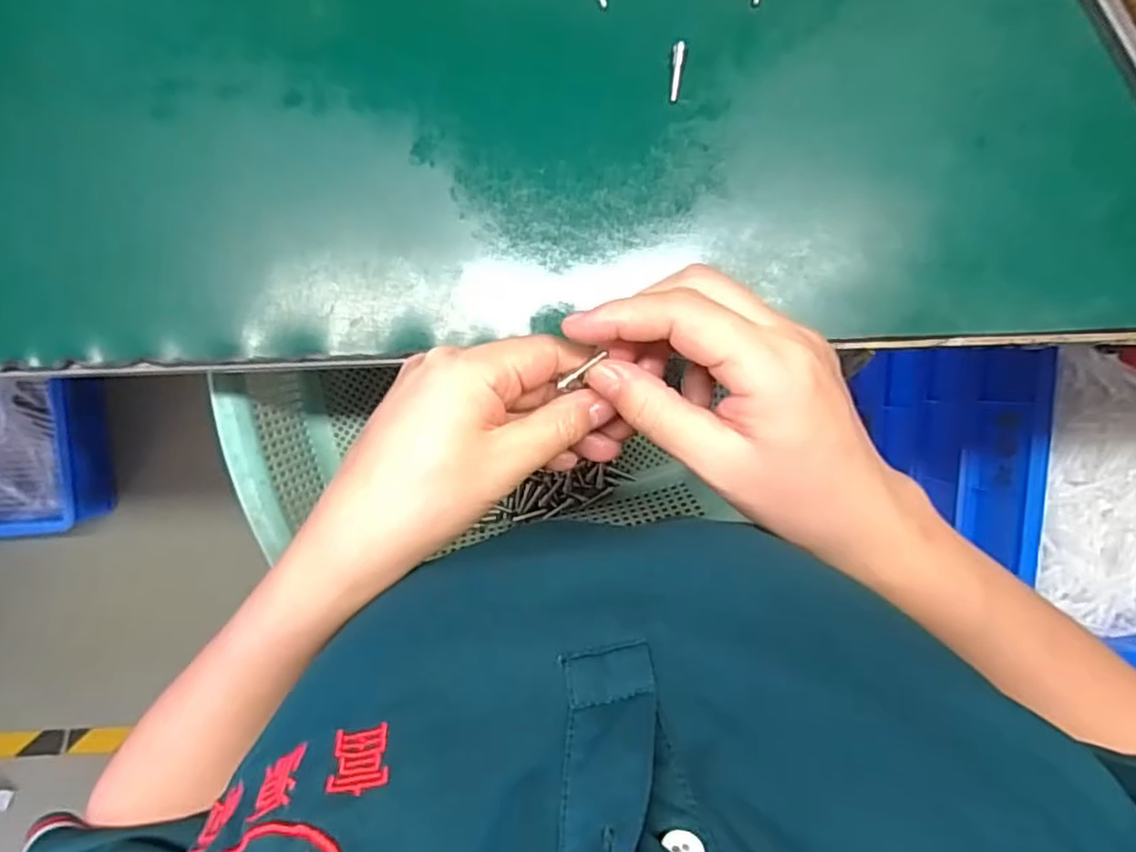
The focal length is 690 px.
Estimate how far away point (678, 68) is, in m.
0.308
